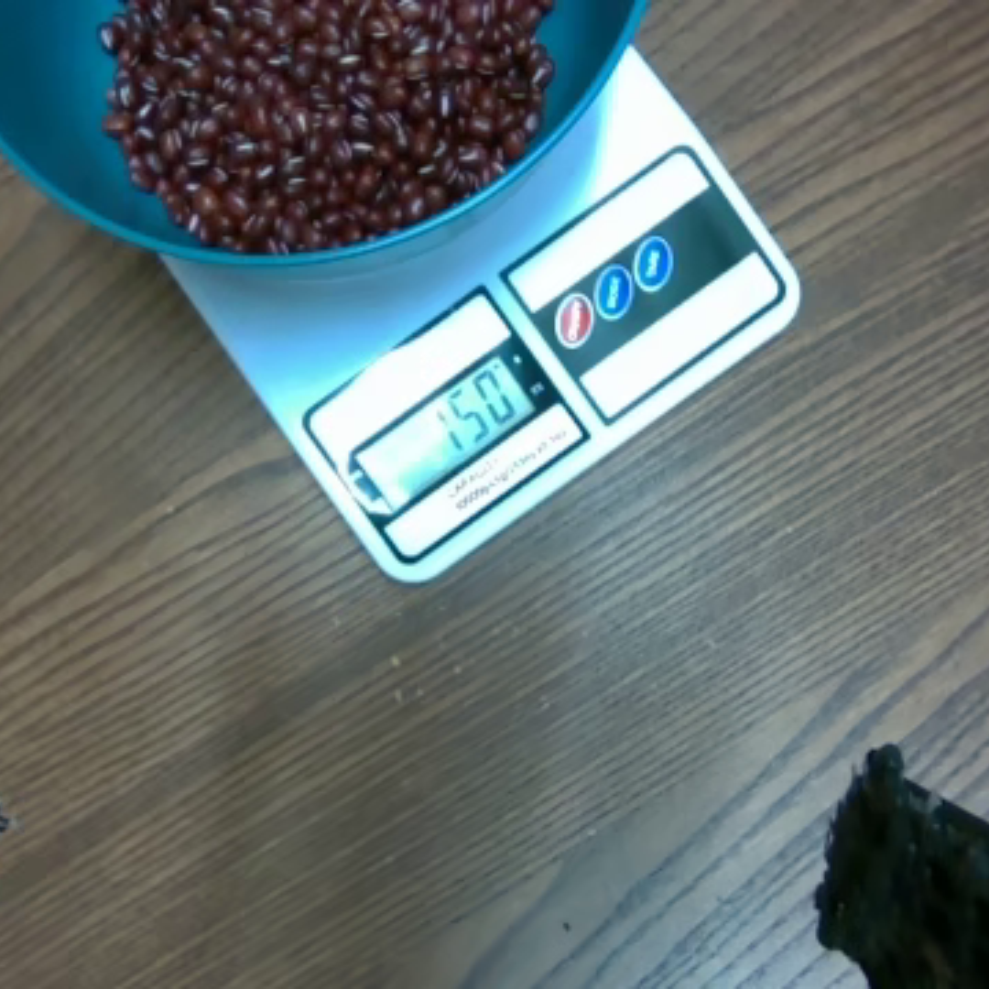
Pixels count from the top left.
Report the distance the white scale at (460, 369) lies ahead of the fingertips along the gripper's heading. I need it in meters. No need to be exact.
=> 0.19 meters.
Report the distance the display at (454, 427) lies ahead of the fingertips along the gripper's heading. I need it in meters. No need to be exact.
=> 0.18 meters.
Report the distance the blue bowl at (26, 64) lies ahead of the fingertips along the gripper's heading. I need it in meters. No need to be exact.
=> 0.18 meters.
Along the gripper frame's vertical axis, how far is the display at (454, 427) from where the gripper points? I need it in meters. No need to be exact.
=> In the gripper frame, the vertical correction needed to align with the display at (454, 427) is 0.03 meters down.
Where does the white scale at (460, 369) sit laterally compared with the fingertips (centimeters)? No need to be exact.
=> 1 centimeter to the right.
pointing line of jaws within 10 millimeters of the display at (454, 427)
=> No.
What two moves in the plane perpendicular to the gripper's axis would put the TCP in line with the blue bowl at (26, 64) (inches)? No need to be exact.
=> Go 4 inches to the left and 3 inches up.
